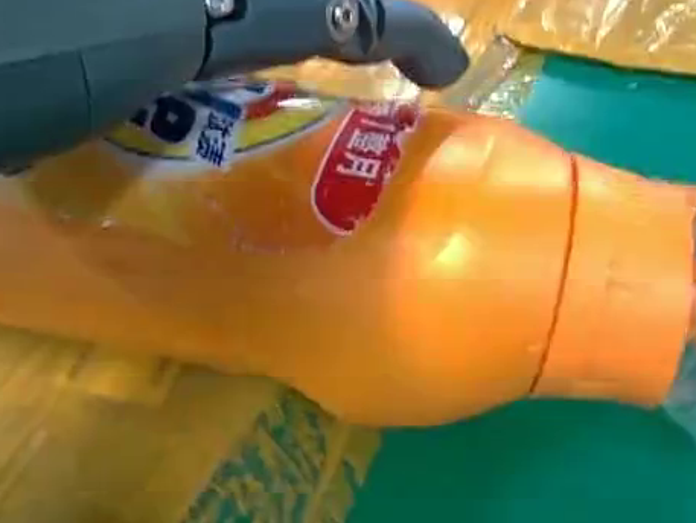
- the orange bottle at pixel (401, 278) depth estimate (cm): 13
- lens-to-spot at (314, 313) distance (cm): 14
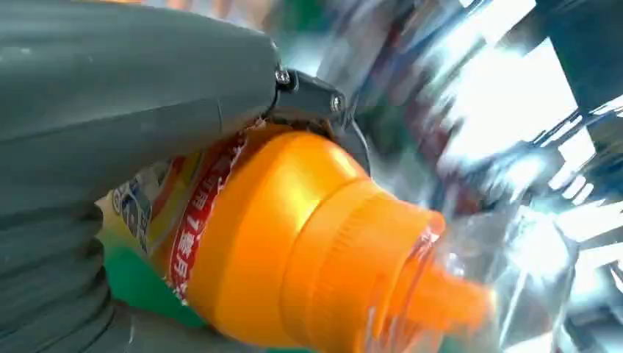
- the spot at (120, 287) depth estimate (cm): 30
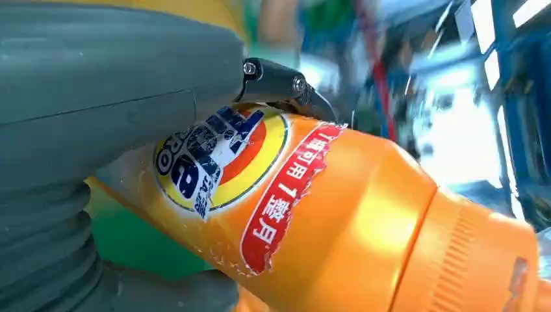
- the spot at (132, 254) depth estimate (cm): 31
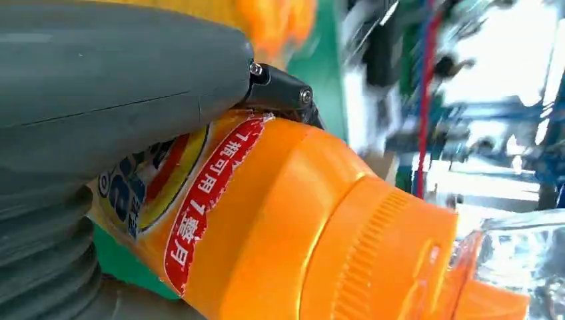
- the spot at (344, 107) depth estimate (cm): 86
